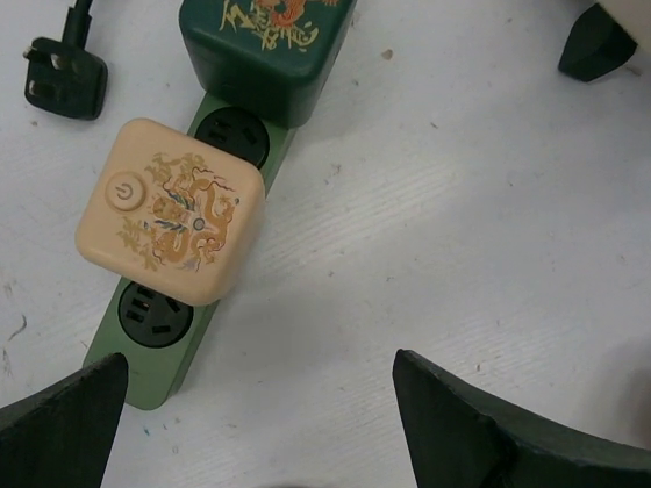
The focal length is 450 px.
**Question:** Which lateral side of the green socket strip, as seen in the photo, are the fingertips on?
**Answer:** Right

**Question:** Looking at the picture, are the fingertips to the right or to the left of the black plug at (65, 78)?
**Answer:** Right

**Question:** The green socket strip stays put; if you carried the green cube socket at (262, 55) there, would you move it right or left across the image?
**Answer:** Left

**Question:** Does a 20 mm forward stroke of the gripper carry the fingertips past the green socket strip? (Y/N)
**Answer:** N

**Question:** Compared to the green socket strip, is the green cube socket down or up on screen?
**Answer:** Up

